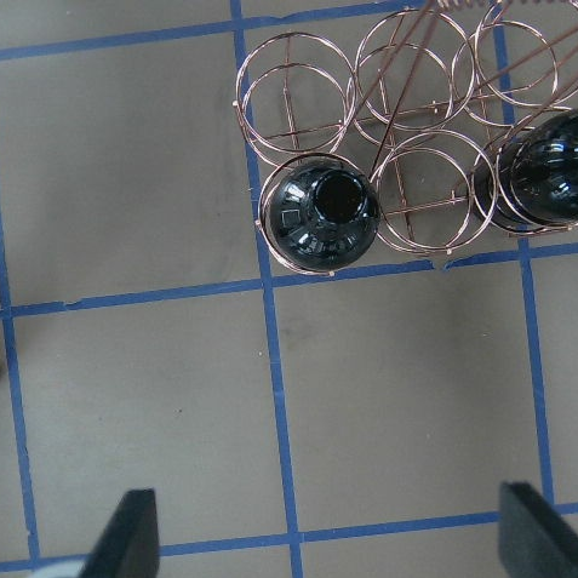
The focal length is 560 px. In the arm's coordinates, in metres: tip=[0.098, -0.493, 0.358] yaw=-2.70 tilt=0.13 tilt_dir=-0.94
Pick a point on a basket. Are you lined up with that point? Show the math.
Basket: pixel (415, 120)
Where the gripper would land: (307, 367)
Offset right in the image ≈ 0.103 m
Offset up in the image ≈ 0.225 m
Image right, in the arm's axes = (cos(yaw), sin(yaw)) = (cos(-2.70), sin(-2.70)) = (-0.904, -0.427)
Image up, in the arm's axes = (-sin(yaw), cos(yaw)) = (0.427, -0.904)
Move = offset right × image right + offset up × image up = 0.103 × (-0.904, -0.427) + 0.225 × (0.427, -0.904) = (0.003, -0.247) m
Target = tip + move = (0.098, -0.493) + (0.003, -0.247) = (0.101, -0.740) m
Length of the move = √(0.003² + (-0.247)²) = 0.247 m
Lined up (within 0.02 m)? 0.247 ≥ 0.02, so no
